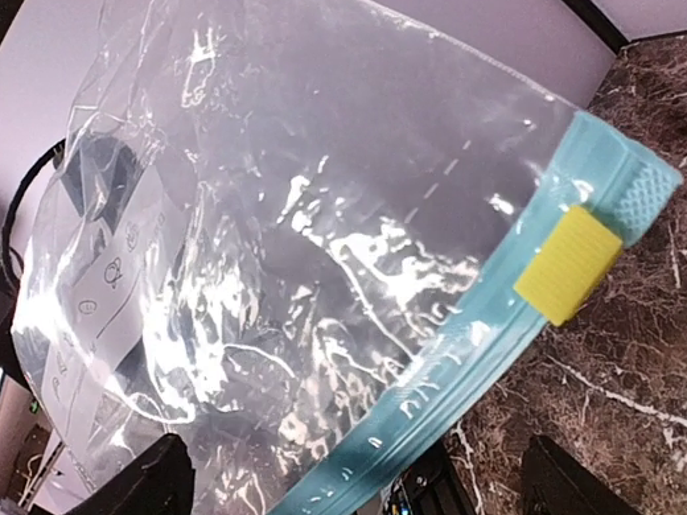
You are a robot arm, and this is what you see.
Does the camera see the spot at pixel (625, 371) at a greater distance than the spot at pixel (625, 17)? Write 1 for yes and 0 for no.
0
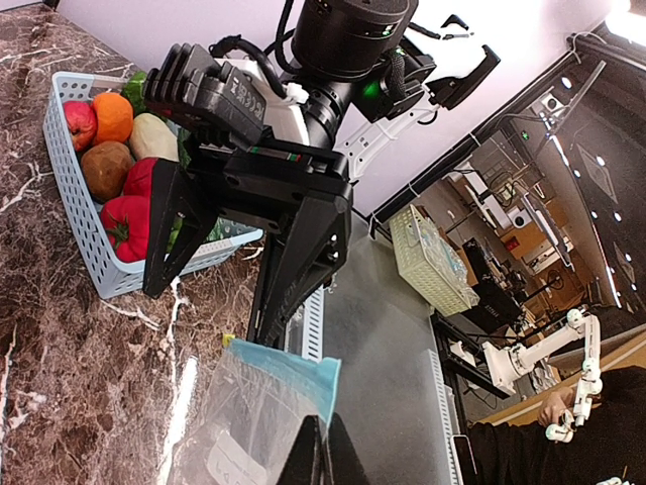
Does the camera see the spot at pixel (352, 179) at a greater distance than the spot at pixel (580, 149)? Write 1 for yes and 0 for no.
0
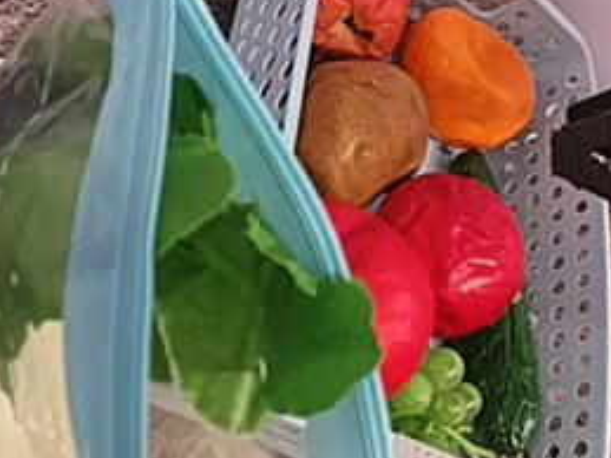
Does the camera see the spot at pixel (253, 74) at a greater distance than the spot at pixel (246, 166)? Write 1 for yes and 0 for no.
1
